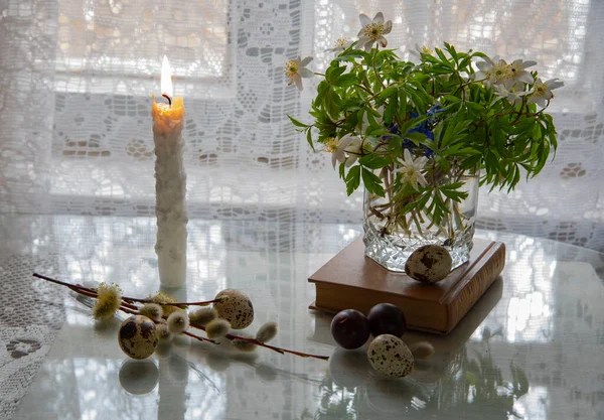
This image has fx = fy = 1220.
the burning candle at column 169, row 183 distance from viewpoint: 0.899 metres.
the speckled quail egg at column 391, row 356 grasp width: 0.024 metres.
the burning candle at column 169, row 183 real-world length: 0.168 metres.
